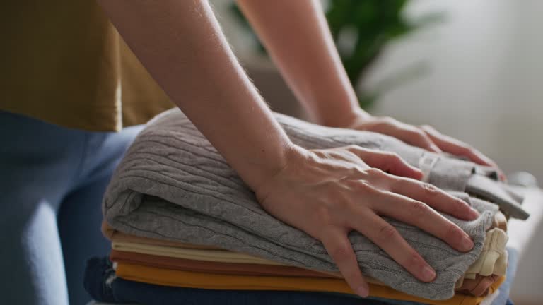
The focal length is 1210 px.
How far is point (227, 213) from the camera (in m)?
1.15
